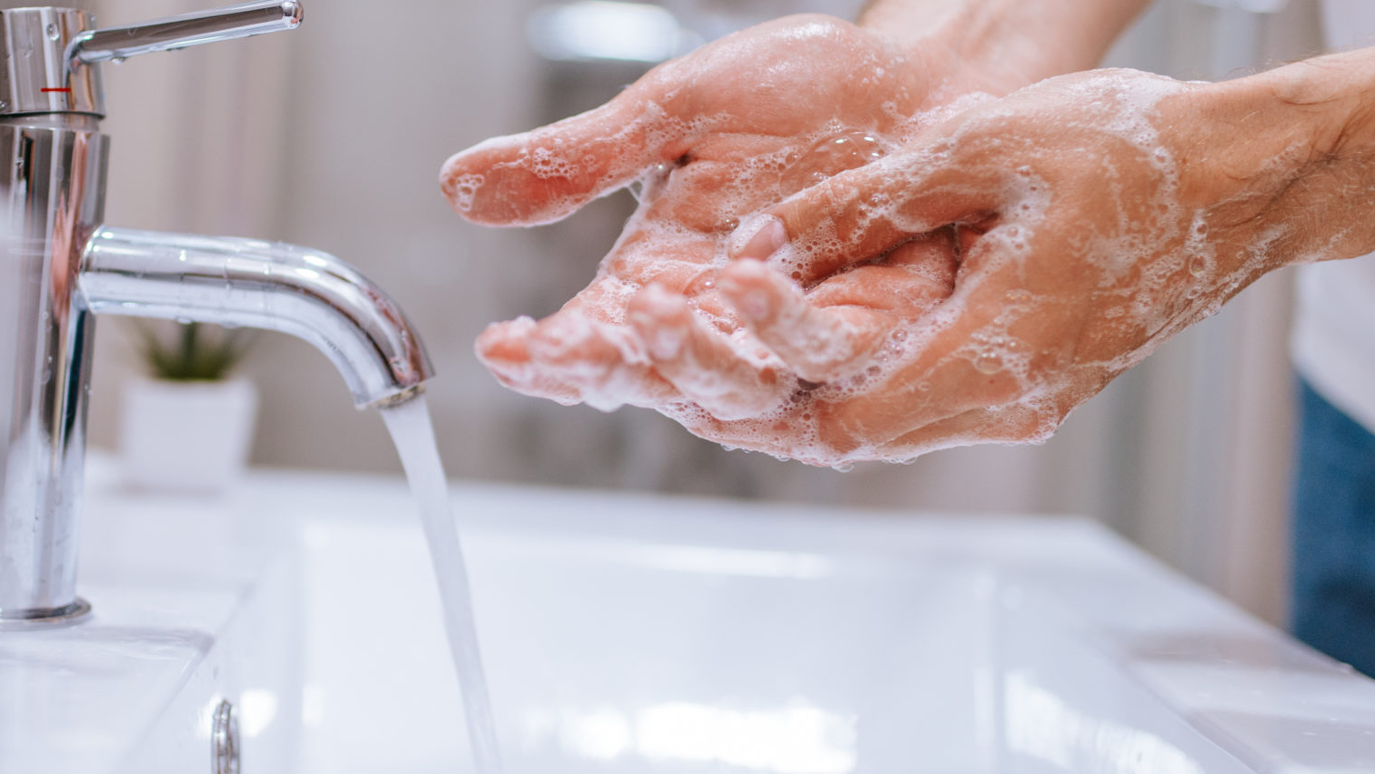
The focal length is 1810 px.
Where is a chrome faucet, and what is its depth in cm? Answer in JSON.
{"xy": [118, 265], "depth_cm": 46.3}
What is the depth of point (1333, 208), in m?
0.44
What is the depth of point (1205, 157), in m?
0.43
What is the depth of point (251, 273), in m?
0.45
